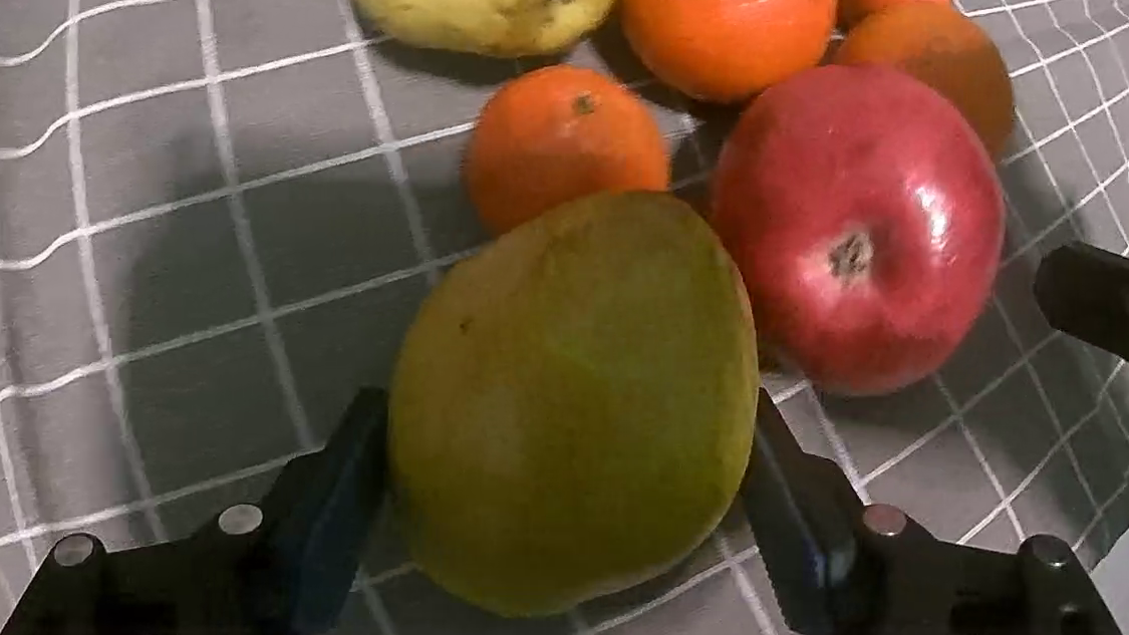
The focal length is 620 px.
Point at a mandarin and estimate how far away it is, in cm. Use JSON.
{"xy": [568, 147], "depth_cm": 12.0}
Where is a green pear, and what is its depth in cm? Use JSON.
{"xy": [573, 403], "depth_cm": 7.6}
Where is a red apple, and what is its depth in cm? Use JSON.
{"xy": [859, 243], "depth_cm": 10.3}
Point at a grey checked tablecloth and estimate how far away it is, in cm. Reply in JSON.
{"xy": [162, 163], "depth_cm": 12.8}
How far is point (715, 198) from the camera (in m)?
0.127
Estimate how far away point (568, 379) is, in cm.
7.7
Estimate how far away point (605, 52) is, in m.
0.169
